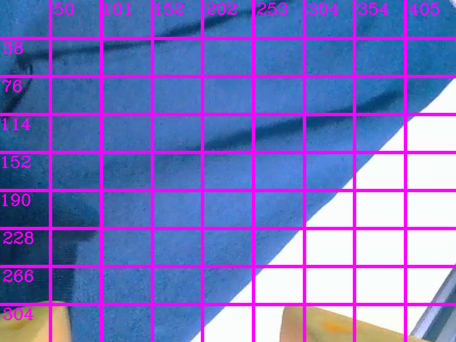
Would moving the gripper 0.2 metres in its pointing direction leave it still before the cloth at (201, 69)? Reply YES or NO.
NO
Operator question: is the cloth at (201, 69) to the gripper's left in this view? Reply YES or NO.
NO
